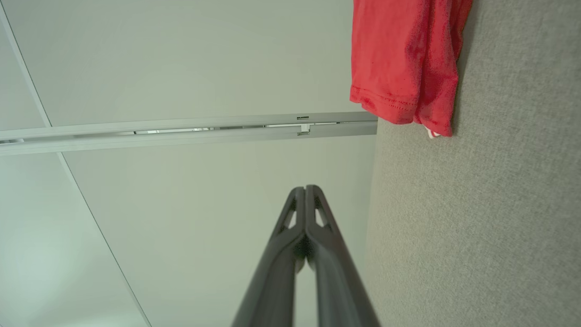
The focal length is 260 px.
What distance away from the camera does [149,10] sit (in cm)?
55.8

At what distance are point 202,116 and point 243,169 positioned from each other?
0.167m

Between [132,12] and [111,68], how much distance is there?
0.135 meters

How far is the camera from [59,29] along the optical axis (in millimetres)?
569

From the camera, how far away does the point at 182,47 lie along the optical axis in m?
0.588

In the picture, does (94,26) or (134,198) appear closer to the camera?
(94,26)

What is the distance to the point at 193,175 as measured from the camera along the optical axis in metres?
0.711

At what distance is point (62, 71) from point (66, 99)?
0.068 meters

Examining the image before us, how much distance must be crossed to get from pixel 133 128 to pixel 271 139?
1.127 feet

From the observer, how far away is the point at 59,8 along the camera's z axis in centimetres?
55.4

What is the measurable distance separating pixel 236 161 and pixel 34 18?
537 millimetres

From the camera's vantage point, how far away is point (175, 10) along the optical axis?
558 millimetres

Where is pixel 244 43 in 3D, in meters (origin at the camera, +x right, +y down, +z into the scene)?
(-0.101, -0.263, 0.586)

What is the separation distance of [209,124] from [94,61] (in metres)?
0.286

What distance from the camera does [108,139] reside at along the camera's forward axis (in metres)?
0.670

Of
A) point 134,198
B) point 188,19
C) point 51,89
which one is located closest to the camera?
point 188,19

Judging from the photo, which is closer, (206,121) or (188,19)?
(188,19)

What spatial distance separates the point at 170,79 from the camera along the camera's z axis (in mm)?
610

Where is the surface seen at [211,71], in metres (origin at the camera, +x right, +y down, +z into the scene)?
(-0.179, -0.209, 0.608)

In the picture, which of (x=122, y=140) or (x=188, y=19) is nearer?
(x=188, y=19)

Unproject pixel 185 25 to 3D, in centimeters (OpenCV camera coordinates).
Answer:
(-22.3, -29.5, 56.9)

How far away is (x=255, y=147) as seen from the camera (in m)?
0.675

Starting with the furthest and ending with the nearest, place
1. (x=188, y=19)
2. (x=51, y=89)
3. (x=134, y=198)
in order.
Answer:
(x=134, y=198)
(x=51, y=89)
(x=188, y=19)
